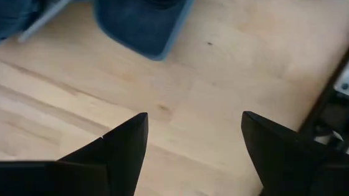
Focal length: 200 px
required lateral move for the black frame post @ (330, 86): right
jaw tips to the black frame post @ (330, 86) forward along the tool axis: 7.6 in
